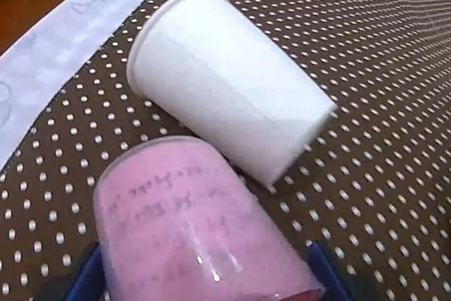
[request] A robot must accept the correct claim about distance to the camera. Which does it accept: the white paper cup at (230, 88) is nearer or the pink cup at (198, 253) is nearer?
[reply] the pink cup is nearer
[request] Would it be a mistake to say the white paper cup at (230, 88) is farther from the camera than the pink cup at (198, 253)?
[reply] no
